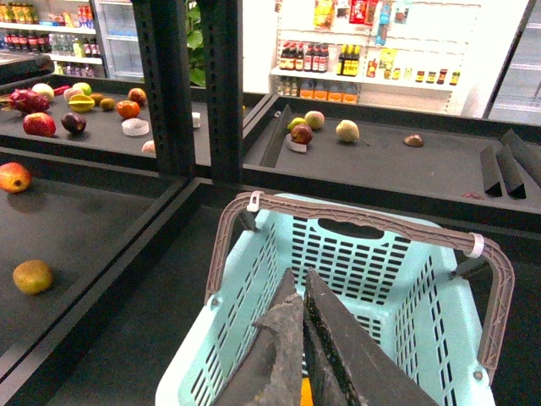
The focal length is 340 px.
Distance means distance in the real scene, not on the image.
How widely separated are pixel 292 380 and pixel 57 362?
53.4 cm

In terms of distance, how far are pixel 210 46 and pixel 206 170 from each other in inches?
13.09

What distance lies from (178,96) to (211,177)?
21.0 cm

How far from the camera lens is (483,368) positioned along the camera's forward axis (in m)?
0.308

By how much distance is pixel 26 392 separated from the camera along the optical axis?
424 mm

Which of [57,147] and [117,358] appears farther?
[57,147]

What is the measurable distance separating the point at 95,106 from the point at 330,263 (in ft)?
4.661

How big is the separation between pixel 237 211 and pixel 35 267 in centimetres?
47.9

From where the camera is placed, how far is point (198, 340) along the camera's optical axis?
340mm

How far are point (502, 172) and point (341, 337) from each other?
1287 millimetres

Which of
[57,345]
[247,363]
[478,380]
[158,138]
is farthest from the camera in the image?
[158,138]

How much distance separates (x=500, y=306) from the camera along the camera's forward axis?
0.993 ft

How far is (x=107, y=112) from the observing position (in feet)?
4.861

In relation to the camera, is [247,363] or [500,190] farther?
[500,190]

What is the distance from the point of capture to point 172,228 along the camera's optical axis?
751mm

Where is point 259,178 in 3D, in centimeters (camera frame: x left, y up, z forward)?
(2.7, 7.7, 91.7)

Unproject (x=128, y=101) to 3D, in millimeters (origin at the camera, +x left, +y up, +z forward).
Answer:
(585, 438, 1392)

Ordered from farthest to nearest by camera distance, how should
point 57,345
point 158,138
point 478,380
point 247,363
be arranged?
1. point 158,138
2. point 57,345
3. point 478,380
4. point 247,363

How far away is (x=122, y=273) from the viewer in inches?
23.21

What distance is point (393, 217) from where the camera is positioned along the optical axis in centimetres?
32.5

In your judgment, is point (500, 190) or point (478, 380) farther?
point (500, 190)

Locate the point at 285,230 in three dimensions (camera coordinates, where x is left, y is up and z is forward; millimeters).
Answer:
(-26, -39, 578)

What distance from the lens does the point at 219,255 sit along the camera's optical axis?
1.191ft
